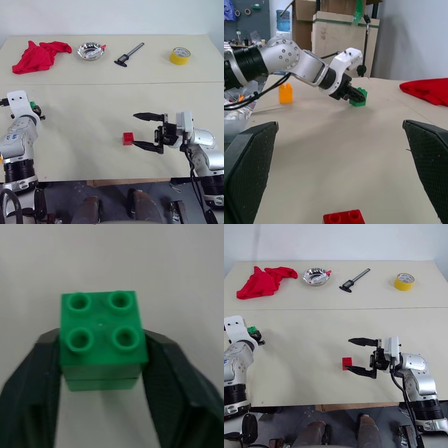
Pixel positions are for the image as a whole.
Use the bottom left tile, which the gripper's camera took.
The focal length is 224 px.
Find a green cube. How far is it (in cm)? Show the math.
Pixel: (101, 332)
Endpoints: (101, 292), (105, 389)
Apparent size = sqrt((105 - 101)**2 + (389 - 292)**2) = 97 px
Actual size ~ 4.0 cm
Depth = focal length * actual size / apparent size = 224 * 4.0 / 97 = 9.2 cm
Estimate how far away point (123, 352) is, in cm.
8.0
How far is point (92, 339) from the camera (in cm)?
7.9
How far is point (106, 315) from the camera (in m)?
0.09
